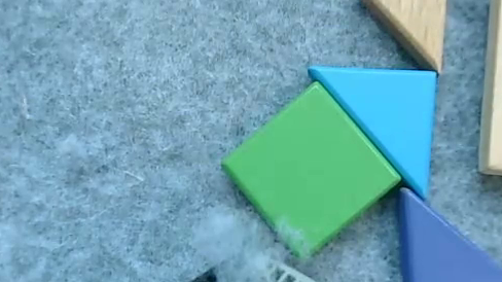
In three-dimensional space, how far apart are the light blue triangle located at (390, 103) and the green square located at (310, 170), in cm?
That's roughly 2.7 centimetres.

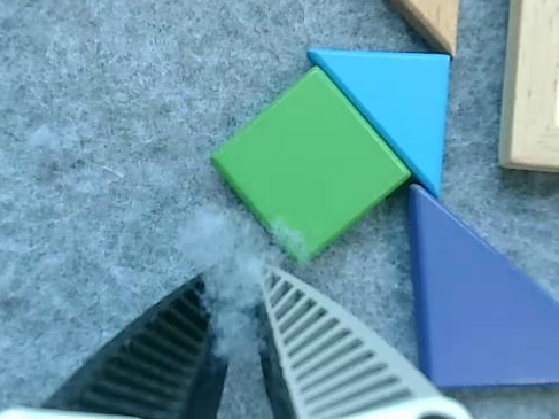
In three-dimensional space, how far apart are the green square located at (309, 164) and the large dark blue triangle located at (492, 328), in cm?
That's roughly 5.4 centimetres.

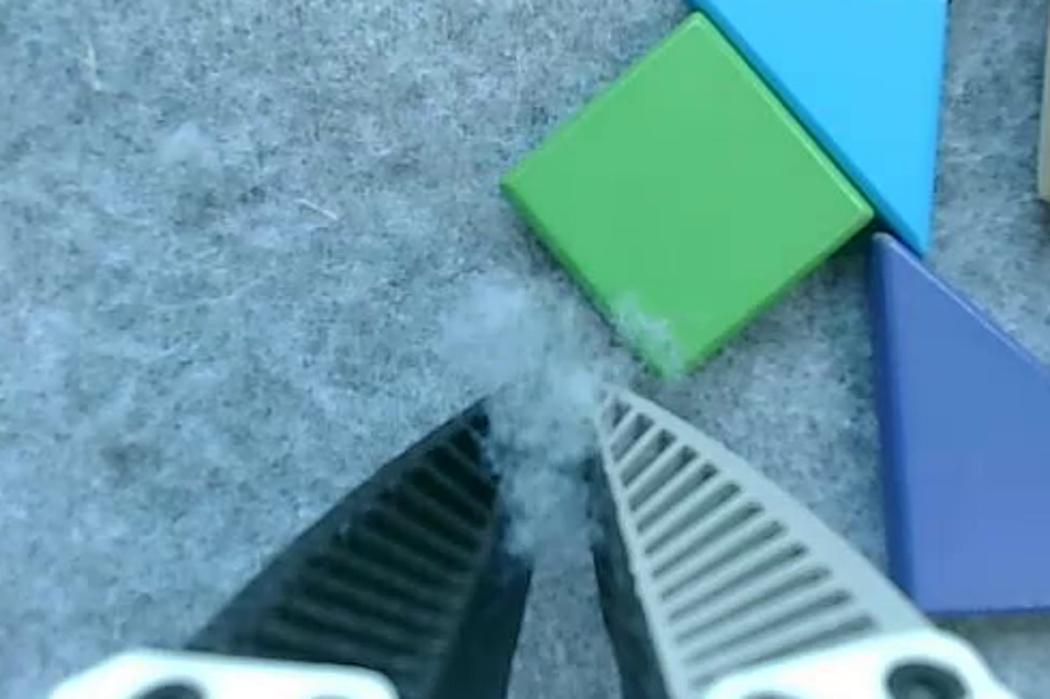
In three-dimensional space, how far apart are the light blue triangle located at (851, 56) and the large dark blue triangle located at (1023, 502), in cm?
That's roughly 5.7 centimetres.

